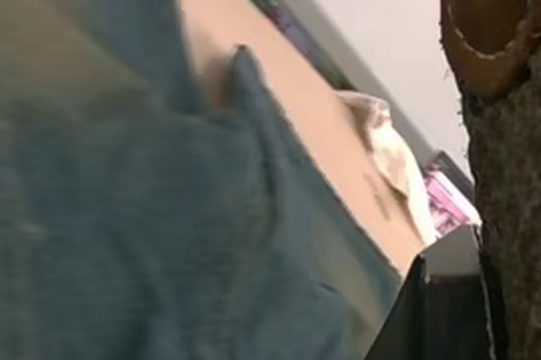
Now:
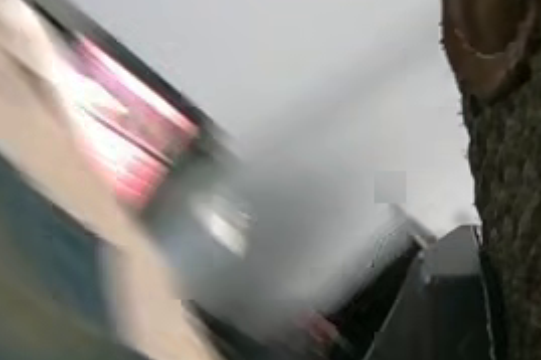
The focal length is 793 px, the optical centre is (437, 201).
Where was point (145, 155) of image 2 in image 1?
hidden
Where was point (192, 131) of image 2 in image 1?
hidden
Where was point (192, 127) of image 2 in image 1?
hidden
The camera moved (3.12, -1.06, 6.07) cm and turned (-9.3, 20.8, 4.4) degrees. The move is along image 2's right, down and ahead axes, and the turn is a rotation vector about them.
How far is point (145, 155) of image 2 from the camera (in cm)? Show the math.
Match in image 1: hidden, so can't triangulate
Depth: about 101.5 cm
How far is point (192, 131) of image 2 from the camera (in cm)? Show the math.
Match in image 1: hidden, so can't triangulate
Depth: about 110.2 cm
